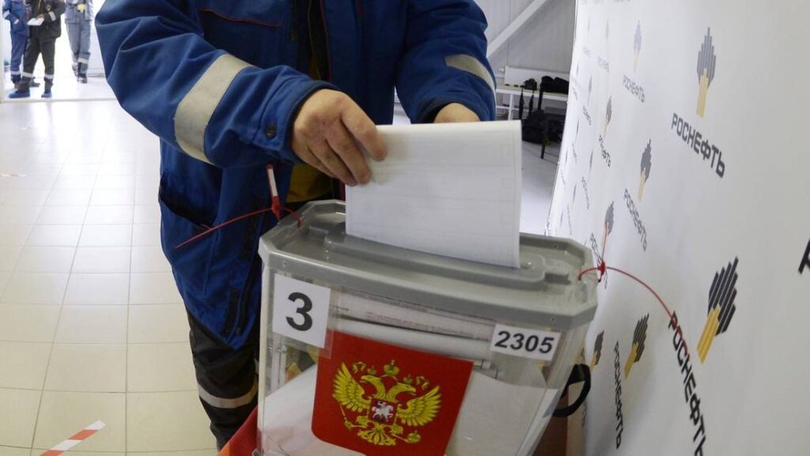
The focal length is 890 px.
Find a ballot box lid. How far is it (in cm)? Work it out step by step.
Position in the image: (437, 273)
Edges: (259, 245), (595, 298)
Size in pixels = √((595 - 259)² + (298 - 245)²) = 340 px
Physical size ≈ 40.2 cm
Distance = focal length · physical size / size in pixels = 890 · 40.2 / 340 = 105.2 cm
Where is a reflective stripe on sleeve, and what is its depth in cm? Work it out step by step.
Position in the image: (204, 104)
Edges: (182, 149), (229, 54)
Size in pixels = √((229 - 182)² + (149 - 54)²) = 106 px
Physical size ≈ 13.3 cm
Distance = focal length · physical size / size in pixels = 890 · 13.3 / 106 = 111.7 cm
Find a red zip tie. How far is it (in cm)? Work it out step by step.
Position in the image: (255, 213)
Edges: (175, 249), (278, 198)
Size in pixels = √((278 - 175)² + (249 - 198)²) = 115 px
Physical size ≈ 15.9 cm
Distance = focal length · physical size / size in pixels = 890 · 15.9 / 115 = 123.1 cm
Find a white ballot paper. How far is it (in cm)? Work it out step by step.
Position in the image: (444, 192)
Edges: (346, 198), (519, 186)
Size in pixels = √((519 - 346)² + (198 - 186)²) = 173 px
Physical size ≈ 20.3 cm
Distance = focal length · physical size / size in pixels = 890 · 20.3 / 173 = 104.4 cm
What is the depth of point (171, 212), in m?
1.451
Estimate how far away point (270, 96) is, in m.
1.069
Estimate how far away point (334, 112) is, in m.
1.024
